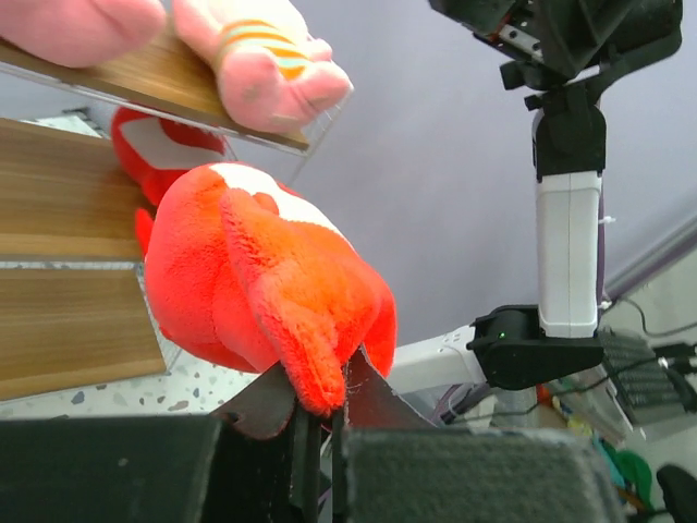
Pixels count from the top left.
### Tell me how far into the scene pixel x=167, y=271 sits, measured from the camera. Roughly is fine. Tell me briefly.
Roughly 14cm from the viewpoint.

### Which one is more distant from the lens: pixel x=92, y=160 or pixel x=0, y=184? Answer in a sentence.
The farther one is pixel x=92, y=160.

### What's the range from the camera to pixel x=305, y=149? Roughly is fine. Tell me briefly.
41cm from the camera.

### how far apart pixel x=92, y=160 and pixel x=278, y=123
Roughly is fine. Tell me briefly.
Looks like 25cm.

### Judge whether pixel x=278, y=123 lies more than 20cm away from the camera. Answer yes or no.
Yes

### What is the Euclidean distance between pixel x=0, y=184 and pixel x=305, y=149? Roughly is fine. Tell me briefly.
About 27cm, straight-line.

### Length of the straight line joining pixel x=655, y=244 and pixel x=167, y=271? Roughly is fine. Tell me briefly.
75cm

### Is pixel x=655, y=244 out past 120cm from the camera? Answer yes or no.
No

